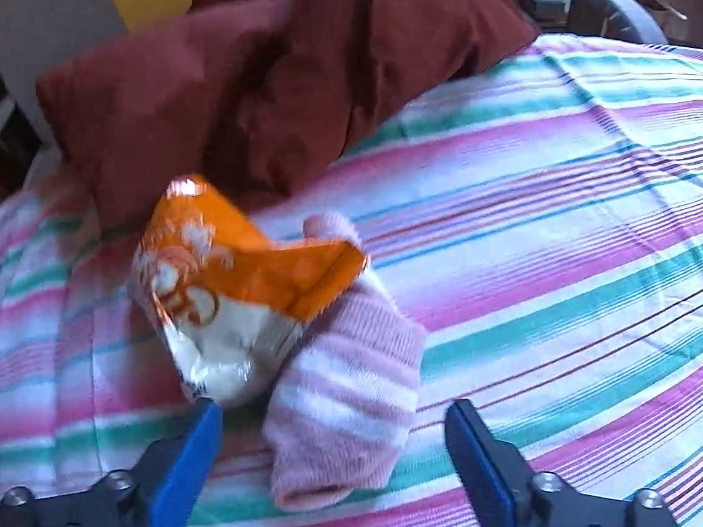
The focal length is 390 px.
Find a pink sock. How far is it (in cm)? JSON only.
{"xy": [342, 405], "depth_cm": 12.4}
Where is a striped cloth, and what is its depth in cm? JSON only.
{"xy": [588, 217], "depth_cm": 16.3}
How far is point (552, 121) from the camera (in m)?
0.189
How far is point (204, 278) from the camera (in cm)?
13.8
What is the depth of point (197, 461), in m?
0.091
